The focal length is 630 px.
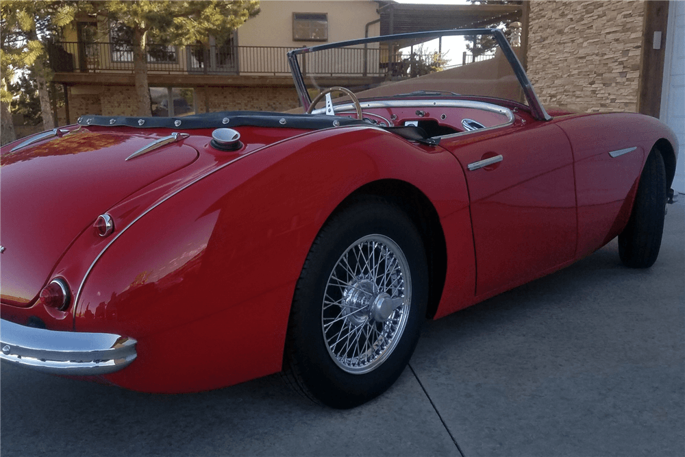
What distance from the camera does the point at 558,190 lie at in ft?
9.25

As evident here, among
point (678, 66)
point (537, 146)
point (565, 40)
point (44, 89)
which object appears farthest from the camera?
point (44, 89)

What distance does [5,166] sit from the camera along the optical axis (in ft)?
7.35

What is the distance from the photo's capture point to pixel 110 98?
874 inches

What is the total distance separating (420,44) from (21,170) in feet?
6.88

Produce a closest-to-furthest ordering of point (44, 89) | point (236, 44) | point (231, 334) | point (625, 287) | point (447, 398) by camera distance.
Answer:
1. point (231, 334)
2. point (447, 398)
3. point (625, 287)
4. point (44, 89)
5. point (236, 44)

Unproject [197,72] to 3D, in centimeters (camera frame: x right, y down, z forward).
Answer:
(-503, -542, 2188)

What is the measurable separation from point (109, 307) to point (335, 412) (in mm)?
881

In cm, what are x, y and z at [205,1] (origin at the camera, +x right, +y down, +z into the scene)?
(-371, -617, 1709)

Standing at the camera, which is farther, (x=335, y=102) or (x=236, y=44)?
(x=236, y=44)

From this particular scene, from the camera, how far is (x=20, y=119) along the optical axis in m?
26.0

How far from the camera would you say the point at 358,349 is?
220 centimetres

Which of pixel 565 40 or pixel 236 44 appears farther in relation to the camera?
pixel 236 44

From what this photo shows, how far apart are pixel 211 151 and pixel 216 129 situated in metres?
0.10

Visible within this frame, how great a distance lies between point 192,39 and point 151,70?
15.6 ft

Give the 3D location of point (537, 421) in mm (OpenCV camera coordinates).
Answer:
(641, 634, 2074)

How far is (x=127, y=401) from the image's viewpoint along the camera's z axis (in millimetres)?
2256

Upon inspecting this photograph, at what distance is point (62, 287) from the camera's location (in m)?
1.68

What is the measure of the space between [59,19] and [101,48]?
6276mm

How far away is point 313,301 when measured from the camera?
192cm

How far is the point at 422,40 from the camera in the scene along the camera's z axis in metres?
3.31

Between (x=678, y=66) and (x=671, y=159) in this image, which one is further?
(x=678, y=66)

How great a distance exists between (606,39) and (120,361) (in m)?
8.71
